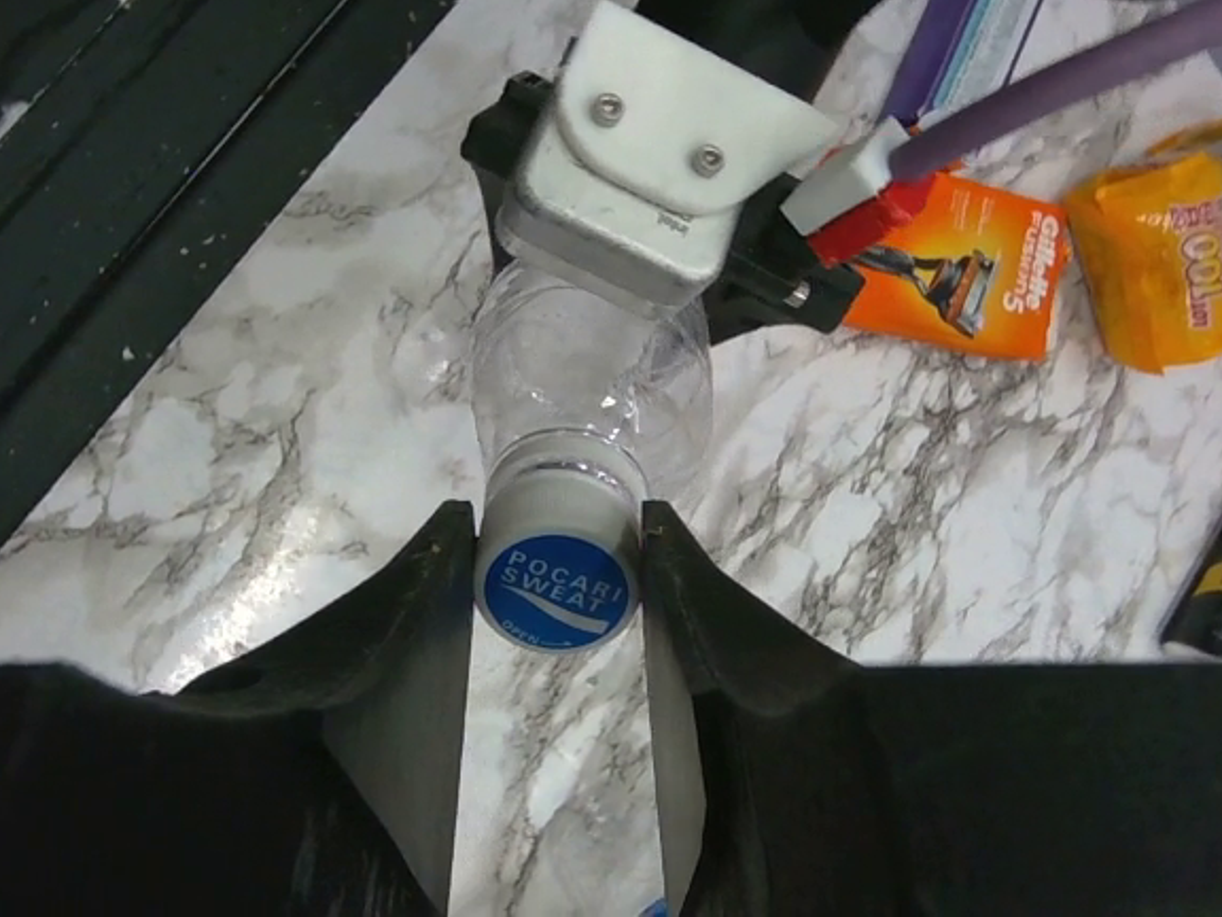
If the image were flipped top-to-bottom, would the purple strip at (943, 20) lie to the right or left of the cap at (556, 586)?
right
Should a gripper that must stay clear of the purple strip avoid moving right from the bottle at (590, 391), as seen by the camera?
yes
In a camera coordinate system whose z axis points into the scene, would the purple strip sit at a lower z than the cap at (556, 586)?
no
